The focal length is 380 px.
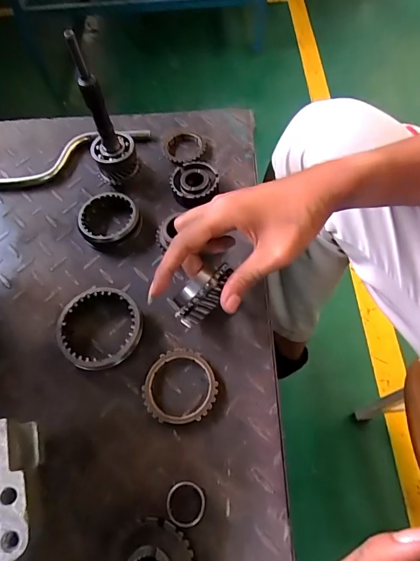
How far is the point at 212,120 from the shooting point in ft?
1.702

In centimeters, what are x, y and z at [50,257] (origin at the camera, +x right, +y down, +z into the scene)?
(-18.4, -2.7, 43.3)

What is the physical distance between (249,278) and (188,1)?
2005mm

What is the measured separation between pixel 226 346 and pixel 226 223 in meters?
0.128

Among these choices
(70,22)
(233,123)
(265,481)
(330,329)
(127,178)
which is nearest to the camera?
(265,481)

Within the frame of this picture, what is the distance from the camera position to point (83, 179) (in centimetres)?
48.6

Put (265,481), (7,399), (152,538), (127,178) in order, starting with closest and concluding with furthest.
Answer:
1. (152,538)
2. (265,481)
3. (7,399)
4. (127,178)

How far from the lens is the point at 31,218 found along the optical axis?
0.458m

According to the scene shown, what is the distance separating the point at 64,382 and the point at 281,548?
0.762 ft

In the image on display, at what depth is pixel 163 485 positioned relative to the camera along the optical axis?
0.999 ft

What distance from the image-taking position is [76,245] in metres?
0.437

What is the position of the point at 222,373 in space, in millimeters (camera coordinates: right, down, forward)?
(11, 87, 353)

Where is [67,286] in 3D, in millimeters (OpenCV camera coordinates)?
(-155, 7, 411)

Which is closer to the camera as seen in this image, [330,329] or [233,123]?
[233,123]

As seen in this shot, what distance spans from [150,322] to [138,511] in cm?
16.4

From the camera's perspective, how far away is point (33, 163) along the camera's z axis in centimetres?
49.8

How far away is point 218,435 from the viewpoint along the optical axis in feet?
1.074

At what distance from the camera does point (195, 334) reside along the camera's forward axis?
1.211ft

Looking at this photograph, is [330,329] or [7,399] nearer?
[7,399]

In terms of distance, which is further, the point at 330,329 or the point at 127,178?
the point at 330,329

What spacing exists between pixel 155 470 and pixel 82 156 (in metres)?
0.397

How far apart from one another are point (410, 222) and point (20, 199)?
468 mm

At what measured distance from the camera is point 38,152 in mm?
508
